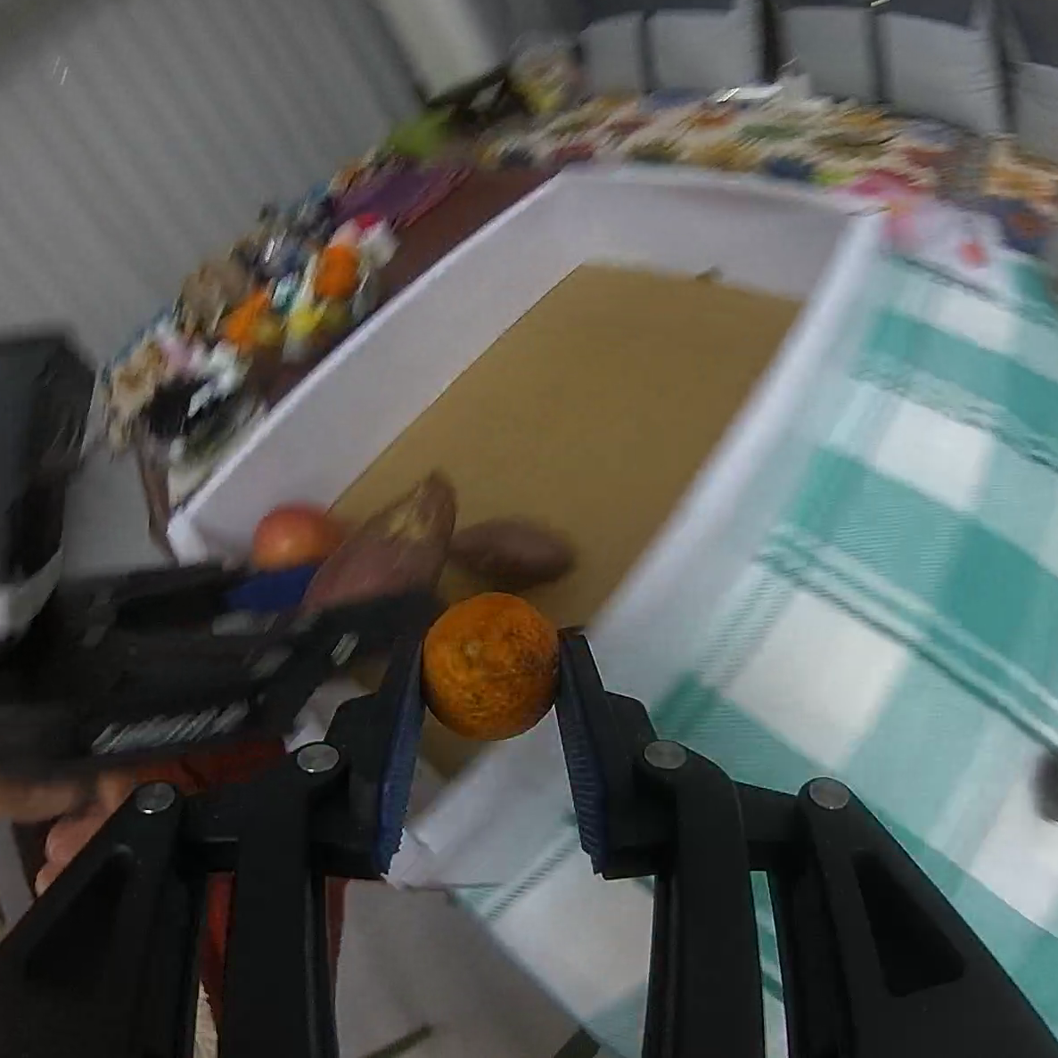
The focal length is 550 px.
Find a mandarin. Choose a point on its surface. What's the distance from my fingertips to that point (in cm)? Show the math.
Where the fingertips would meet: at (492, 663), depth ~ 12.9 cm
Mandarin: at (490, 667), depth ~ 10.7 cm
Forward = object depth - fingertip depth = 10.7 - 12.9 = -2.2 cm
Right of the fingertips ~ -0.1 cm
Down from the fingertips ~ -0.6 cm
Straight-line distance = sqrt(forward**2 + right**2 + down**2) = sqrt((-2.2)**2 + (-0.1)**2 + (-0.6)**2) = 2.3 cm
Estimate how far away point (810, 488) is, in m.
0.30
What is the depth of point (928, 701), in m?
0.20
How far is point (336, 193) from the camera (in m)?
1.21
